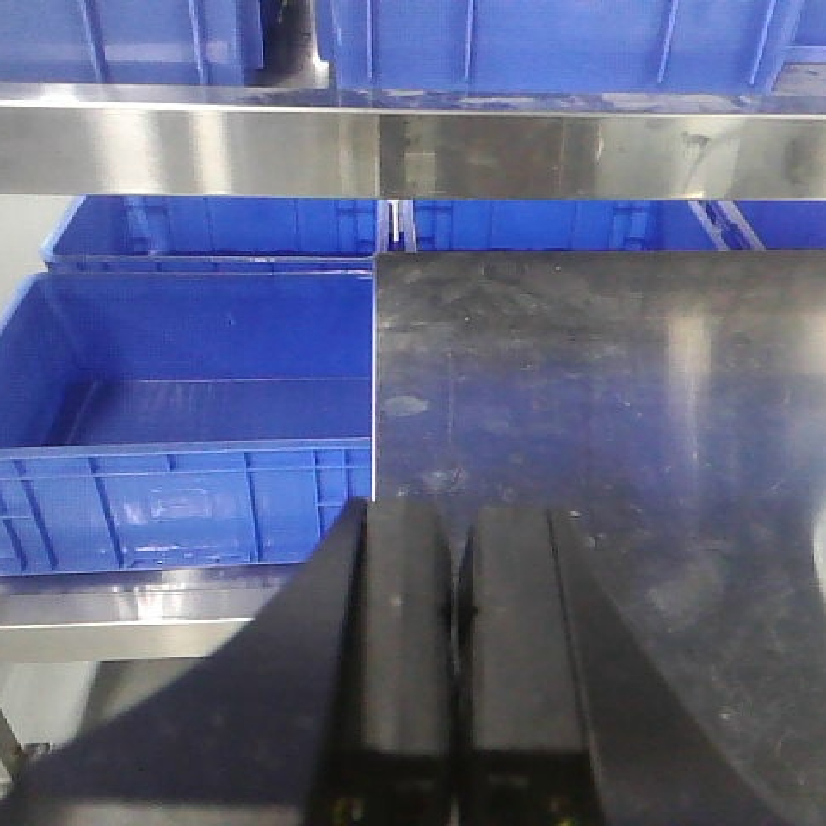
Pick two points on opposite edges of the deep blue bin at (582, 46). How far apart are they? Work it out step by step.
Physical size ≈ 31.0 cm
Edges: (319, 46), (789, 46)
Apparent size = 789 - 319 = 470 px
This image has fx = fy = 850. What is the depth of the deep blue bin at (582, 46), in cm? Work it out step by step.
Depth = focal length * physical size / apparent size = 850 * 31.0 / 470 = 56.1 cm
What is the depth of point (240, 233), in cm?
132.0
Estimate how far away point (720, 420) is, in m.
0.46
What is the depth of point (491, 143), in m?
0.54
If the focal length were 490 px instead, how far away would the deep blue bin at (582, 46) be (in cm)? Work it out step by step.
Depth = focal length * physical size / apparent size = 490 * 31.0 / 470 = 32.3 cm
